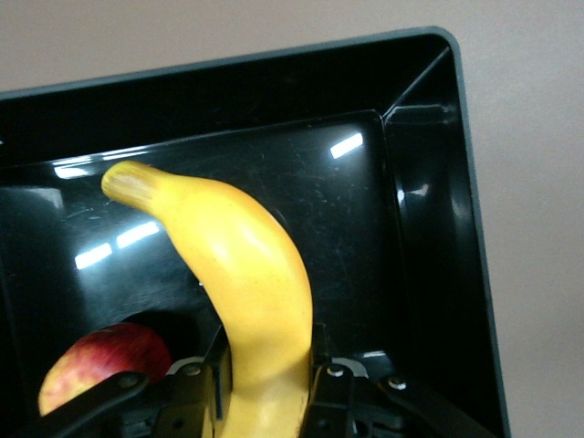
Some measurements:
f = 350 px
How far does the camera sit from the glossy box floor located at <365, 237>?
around 26.2 cm
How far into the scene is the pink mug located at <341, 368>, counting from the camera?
no pink mug visible
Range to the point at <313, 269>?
around 26.2 cm
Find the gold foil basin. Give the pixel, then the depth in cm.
can't see any gold foil basin
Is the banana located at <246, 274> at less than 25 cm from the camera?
yes
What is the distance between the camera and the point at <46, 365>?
around 26.2 cm
